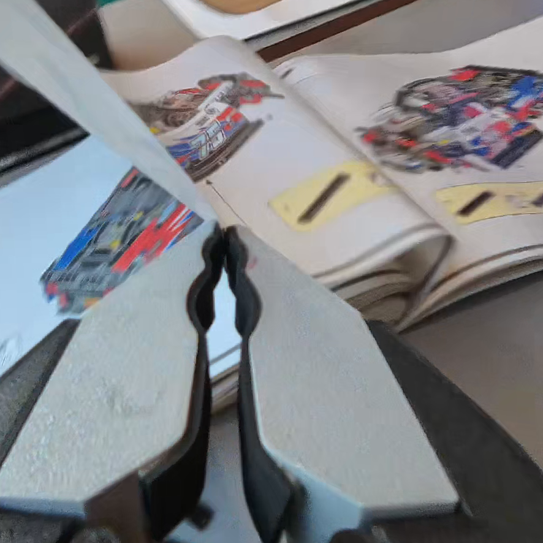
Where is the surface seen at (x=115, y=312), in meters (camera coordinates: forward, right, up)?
(0.094, -0.031, -0.008)

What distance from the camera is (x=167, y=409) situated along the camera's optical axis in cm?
7.6

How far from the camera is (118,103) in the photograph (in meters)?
0.117

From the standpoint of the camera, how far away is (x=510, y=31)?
1.289 feet

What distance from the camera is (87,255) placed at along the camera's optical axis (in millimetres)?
243

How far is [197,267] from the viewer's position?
0.110m

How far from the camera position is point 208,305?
110 millimetres

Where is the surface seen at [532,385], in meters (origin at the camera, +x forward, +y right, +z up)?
(0.230, 0.112, -0.050)

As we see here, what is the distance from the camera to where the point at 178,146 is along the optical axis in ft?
0.867

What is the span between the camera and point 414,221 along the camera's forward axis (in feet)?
0.700

